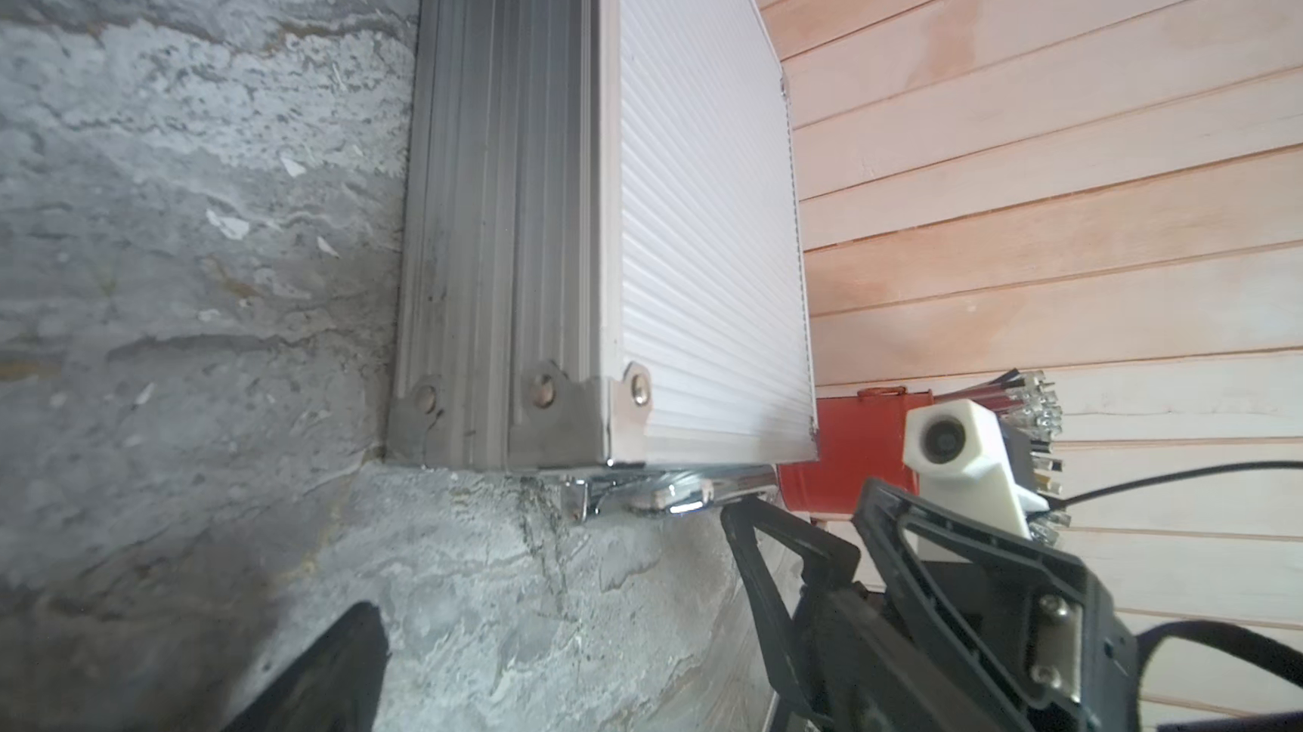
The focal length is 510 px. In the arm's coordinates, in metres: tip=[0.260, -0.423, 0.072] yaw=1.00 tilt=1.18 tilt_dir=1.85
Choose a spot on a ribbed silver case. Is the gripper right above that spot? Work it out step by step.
Ribbed silver case: pixel (605, 322)
Spot straight below the gripper: (413, 592)
Error right in the image ≈ -0.016 m (measured parallel to the ground, though from here the point appears right of the landing spot)
Error up in the image ≈ 0.048 m
Image right, in the arm's axes = (cos(yaw), sin(yaw)) = (cos(1.00), sin(1.00)) = (0.540, 0.841)
Image up, in the arm's axes = (-sin(yaw), cos(yaw)) = (-0.841, 0.540)
Move = error right × image right + error up × image up = -0.016 × (0.540, 0.841) + 0.048 × (-0.841, 0.540) = (-0.049, 0.012) m
New position = tip + move = (0.260, -0.423) + (-0.049, 0.012) = (0.211, -0.411) m
Distance to move = √((-0.049)² + 0.012²) = 0.050 m
Lined up (within 0.02 m)? 0.050 ≥ 0.02, so no
